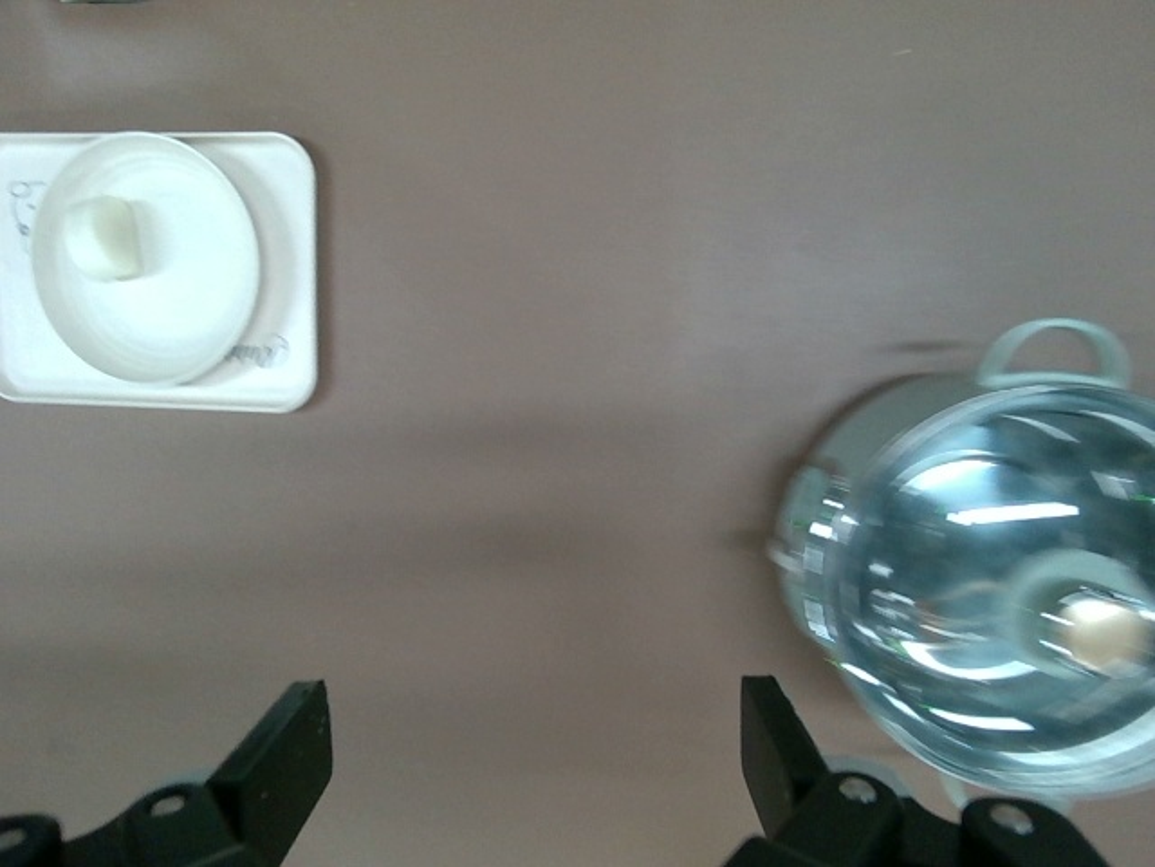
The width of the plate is 18.8 cm.
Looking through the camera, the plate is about 57.7 cm away.
